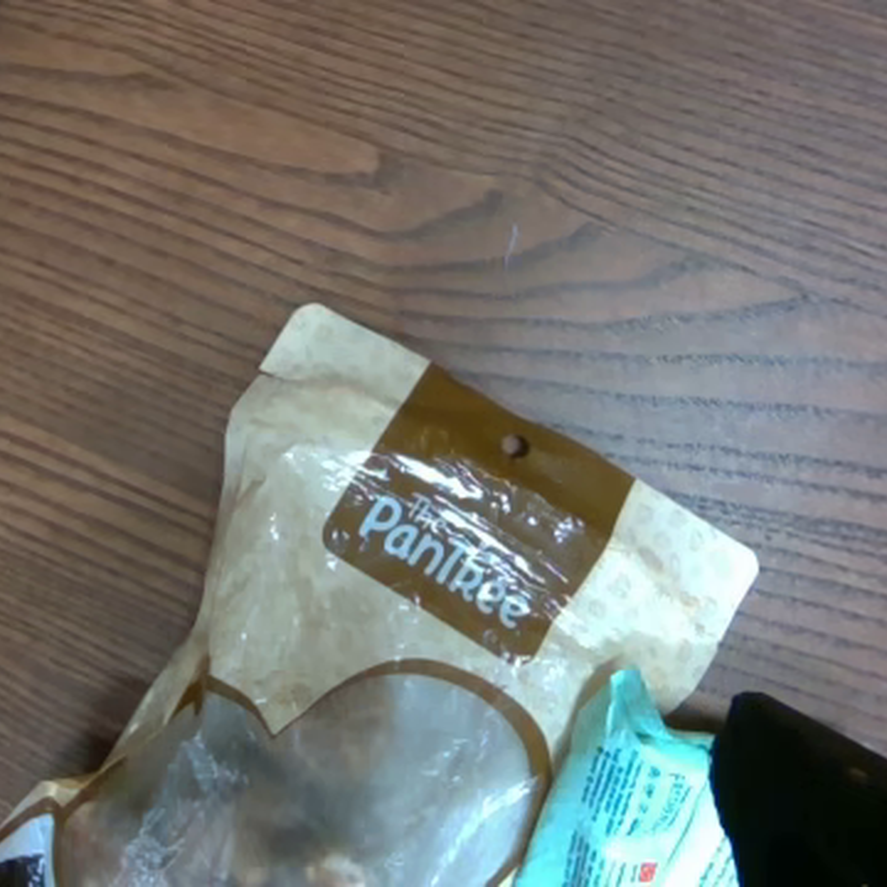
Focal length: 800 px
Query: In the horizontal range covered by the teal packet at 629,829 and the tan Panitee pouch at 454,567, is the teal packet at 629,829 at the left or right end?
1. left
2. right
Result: 2.
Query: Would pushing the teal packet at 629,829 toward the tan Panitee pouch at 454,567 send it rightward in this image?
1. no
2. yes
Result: 1.
